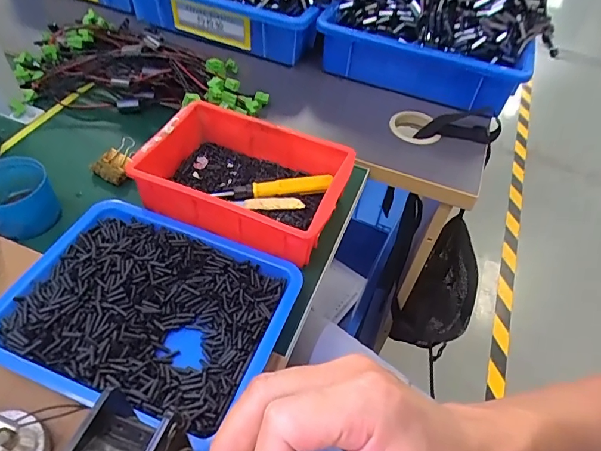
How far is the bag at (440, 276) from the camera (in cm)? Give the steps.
Endpoints: (468, 230), (391, 338)
True size ≈ 22.4 cm
Size in pixels = √((468 − 391)² + (338 − 230)²) = 133 px
Focal length ≈ 440 px
Depth = focal length × true size / size in pixels = 440 × 22.4 / 133 = 74.1 cm
